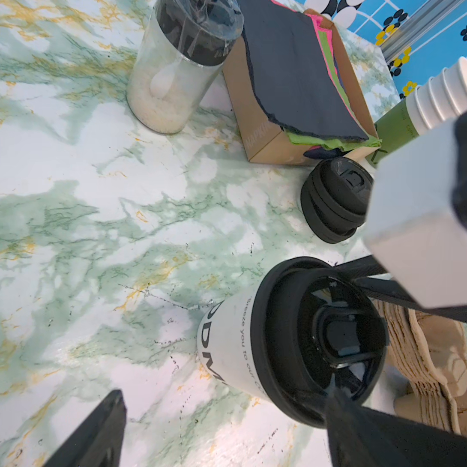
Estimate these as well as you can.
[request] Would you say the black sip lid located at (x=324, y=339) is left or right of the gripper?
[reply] Right.
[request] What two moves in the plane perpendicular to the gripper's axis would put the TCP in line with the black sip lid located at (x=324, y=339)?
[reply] 54 millimetres right, then 24 millimetres down.
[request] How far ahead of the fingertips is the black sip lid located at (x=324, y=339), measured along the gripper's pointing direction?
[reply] 51 millimetres.
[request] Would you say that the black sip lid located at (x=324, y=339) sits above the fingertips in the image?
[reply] Yes.
